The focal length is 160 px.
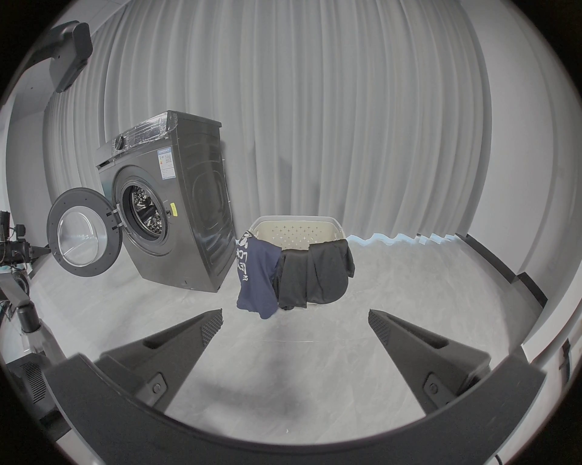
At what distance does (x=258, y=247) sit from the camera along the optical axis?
0.538 m

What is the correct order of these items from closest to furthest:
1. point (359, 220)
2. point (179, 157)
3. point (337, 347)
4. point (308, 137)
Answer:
point (179, 157), point (337, 347), point (308, 137), point (359, 220)

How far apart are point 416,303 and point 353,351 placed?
0.456 metres

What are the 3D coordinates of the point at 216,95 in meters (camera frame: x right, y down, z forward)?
(-0.461, -0.842, 0.718)

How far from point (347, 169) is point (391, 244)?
0.711m

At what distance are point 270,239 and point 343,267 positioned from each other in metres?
0.418

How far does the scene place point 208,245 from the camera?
0.698 meters

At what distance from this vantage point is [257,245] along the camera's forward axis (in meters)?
0.540

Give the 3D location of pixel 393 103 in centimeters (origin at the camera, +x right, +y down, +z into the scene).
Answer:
(63.1, -80.1, 70.1)

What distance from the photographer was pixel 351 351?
0.503m

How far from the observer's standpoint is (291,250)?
1.827 ft

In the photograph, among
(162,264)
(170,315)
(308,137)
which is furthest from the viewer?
(308,137)

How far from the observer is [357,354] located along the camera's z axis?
0.486 meters

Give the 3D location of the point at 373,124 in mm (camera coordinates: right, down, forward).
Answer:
(517, -679, 802)

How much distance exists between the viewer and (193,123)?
0.492m

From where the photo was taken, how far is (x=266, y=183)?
103.3 centimetres

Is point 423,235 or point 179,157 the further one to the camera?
point 423,235

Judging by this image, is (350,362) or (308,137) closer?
(350,362)

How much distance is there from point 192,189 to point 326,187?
0.779m

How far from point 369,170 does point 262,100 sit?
823mm

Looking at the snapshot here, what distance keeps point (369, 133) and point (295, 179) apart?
57.1 centimetres

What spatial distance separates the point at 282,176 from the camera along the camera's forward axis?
40.79 inches
